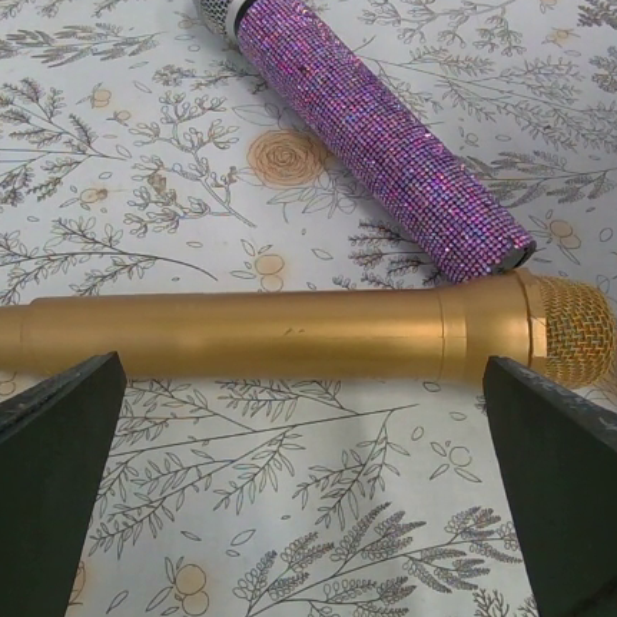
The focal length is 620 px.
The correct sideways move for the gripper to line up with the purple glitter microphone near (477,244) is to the right.
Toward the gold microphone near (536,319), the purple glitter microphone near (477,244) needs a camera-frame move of 11 mm right, 29 mm down and 34 mm back.
